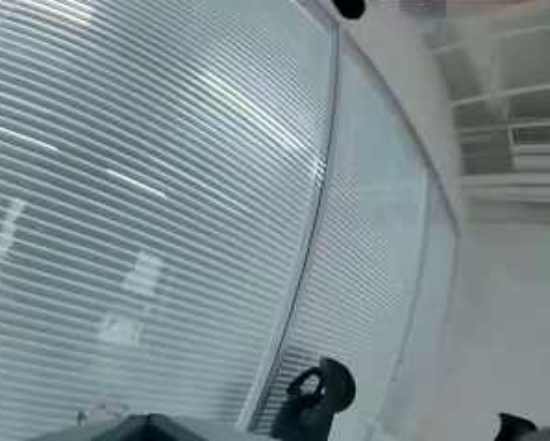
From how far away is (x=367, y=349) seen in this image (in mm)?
1223

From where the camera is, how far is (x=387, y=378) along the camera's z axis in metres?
1.463

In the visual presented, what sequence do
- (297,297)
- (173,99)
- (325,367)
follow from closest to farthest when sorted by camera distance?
(173,99) → (325,367) → (297,297)

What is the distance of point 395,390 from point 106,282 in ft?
5.801

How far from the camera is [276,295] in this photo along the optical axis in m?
0.785

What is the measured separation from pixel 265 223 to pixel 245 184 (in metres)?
0.116

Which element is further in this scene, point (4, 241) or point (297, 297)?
point (297, 297)

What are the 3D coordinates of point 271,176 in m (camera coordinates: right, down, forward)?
(-0.008, -0.115, 0.788)

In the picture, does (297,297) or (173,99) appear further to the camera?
(297,297)

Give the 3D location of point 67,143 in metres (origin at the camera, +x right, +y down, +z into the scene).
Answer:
(-0.345, -0.159, 0.408)

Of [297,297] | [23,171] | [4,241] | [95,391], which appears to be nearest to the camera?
[4,241]

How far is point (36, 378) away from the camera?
0.307 meters

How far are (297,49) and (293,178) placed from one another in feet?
1.507

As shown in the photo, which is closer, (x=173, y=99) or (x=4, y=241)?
(x=4, y=241)

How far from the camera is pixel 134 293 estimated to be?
1.567ft

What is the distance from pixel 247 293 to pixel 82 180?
0.470m

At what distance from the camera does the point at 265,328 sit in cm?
75.2

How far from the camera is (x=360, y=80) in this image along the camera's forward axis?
125.8cm

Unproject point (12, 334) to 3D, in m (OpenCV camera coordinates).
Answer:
(-0.419, 0.175, 0.291)

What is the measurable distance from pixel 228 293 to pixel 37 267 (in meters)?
0.434

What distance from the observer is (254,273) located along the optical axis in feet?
2.374

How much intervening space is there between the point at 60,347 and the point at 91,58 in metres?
0.572

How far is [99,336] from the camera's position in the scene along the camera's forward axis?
41.3 cm
